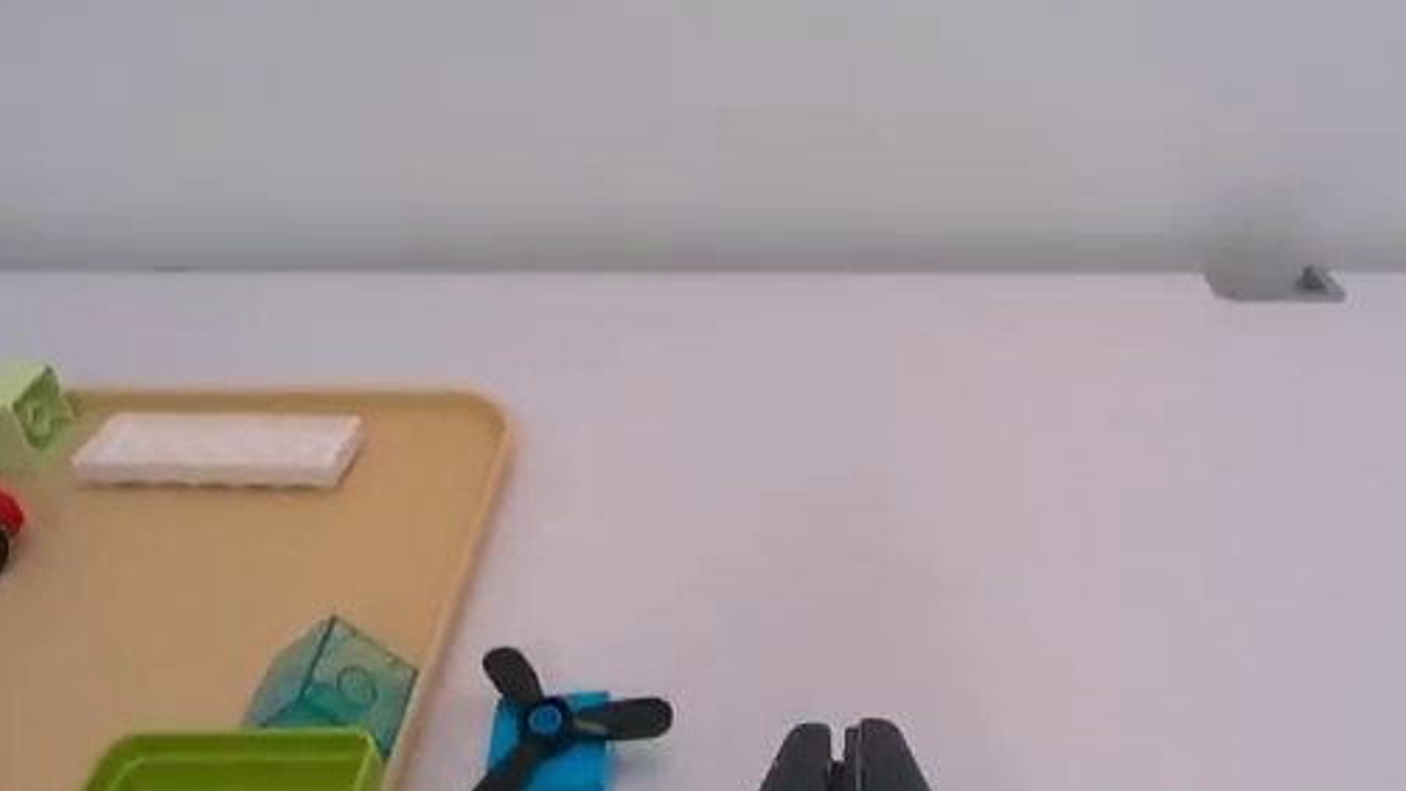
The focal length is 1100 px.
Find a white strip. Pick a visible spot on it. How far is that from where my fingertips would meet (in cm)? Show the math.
Where the fingertips would meet: at (835, 784), depth ≈ 9.5 cm
White strip: at (141, 447), depth ≈ 41.3 cm
Ahead = object depth - fingertip depth = 41.3 - 9.5 = 31.8 cm
Right of the fingertips ≈ -26.2 cm
Down from the fingertips ≈ -1.1 cm
Distance = sqrt(ahead^2 + right^2 + down^2) = sqrt(31.8^2 + (-26.2)^2 + (-1.1)^2) = 41.2 cm
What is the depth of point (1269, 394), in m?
0.473
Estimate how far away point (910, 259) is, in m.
0.594
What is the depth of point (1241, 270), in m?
0.602
